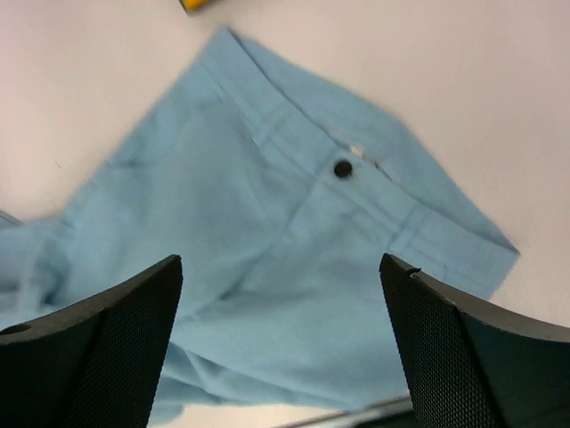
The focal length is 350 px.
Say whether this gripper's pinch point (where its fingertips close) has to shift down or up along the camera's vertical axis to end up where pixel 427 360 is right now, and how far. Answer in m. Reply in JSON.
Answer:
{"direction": "down", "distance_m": 0.023}

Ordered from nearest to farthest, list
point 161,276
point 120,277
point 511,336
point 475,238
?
point 511,336 → point 161,276 → point 475,238 → point 120,277

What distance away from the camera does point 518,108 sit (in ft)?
1.087

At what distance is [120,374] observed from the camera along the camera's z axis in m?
0.095

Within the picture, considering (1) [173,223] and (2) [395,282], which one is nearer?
(2) [395,282]

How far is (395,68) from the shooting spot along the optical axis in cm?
34.7

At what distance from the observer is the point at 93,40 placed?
0.391 metres

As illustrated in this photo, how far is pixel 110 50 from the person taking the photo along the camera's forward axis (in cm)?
38.8

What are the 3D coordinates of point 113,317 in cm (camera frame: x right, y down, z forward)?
(-4.5, 2.7, 9.1)

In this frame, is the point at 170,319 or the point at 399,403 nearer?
the point at 170,319

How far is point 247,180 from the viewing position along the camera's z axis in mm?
365

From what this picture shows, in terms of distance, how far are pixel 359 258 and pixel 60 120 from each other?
368 mm

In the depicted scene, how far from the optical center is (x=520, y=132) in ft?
1.086

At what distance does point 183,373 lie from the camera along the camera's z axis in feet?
1.206

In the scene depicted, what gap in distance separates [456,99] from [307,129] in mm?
148

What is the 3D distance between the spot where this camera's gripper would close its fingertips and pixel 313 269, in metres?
0.211

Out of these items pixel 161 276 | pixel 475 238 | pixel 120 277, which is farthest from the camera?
pixel 120 277

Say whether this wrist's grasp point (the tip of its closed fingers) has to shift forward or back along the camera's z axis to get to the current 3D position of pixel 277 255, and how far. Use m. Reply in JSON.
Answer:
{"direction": "forward", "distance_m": 0.211}

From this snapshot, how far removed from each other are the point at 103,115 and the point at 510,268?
1.492ft

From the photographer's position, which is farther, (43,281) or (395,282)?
(43,281)

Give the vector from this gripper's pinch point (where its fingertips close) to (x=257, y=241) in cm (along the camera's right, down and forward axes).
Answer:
(-2.4, 0.7, 21.3)

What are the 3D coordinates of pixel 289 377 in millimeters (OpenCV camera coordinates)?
(7, 168, 358)

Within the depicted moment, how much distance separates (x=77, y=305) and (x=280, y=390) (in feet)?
1.030

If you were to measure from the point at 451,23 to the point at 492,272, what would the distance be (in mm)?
247

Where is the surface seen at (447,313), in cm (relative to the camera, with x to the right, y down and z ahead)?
(4.2, 2.5, 8.9)

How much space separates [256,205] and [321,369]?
181 millimetres

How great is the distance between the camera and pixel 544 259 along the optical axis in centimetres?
32.8
